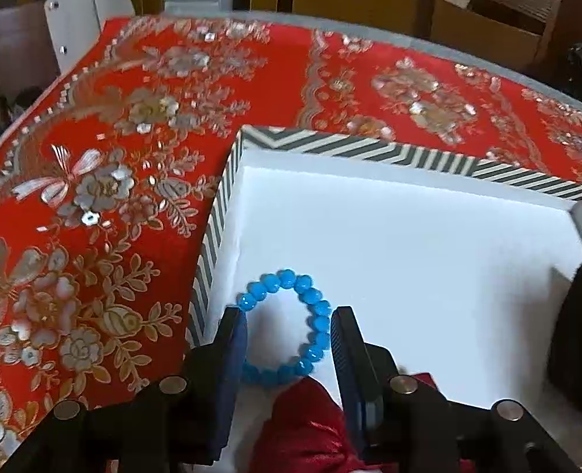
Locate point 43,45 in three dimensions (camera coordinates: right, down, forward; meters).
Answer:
(-0.620, -0.471, 0.634)

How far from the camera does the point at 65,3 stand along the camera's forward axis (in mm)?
570

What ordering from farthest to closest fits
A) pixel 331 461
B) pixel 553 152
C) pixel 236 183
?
pixel 553 152 → pixel 236 183 → pixel 331 461

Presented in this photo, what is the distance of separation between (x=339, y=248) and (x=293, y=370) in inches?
3.31

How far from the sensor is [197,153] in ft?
0.88

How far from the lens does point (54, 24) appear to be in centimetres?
60.0

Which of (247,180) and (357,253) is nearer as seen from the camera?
(357,253)

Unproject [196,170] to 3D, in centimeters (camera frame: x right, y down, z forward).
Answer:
(-7.0, -4.9, 25.7)

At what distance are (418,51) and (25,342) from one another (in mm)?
548

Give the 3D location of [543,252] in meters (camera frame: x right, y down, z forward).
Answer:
(0.207, 0.015, 0.239)

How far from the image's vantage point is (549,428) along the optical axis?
0.508 feet

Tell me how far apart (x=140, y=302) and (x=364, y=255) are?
0.453 ft

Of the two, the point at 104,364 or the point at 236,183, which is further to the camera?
the point at 236,183

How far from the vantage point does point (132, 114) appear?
294 mm

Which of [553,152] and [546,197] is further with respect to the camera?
[553,152]

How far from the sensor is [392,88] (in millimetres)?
365

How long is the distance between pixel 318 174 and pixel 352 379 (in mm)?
192

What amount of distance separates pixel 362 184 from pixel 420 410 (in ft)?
0.67

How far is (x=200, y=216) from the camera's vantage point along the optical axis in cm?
23.1

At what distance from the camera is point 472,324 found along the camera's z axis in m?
0.20

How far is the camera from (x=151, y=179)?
247 millimetres

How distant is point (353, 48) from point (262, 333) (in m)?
0.39

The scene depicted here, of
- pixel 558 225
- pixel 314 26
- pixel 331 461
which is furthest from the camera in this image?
pixel 314 26
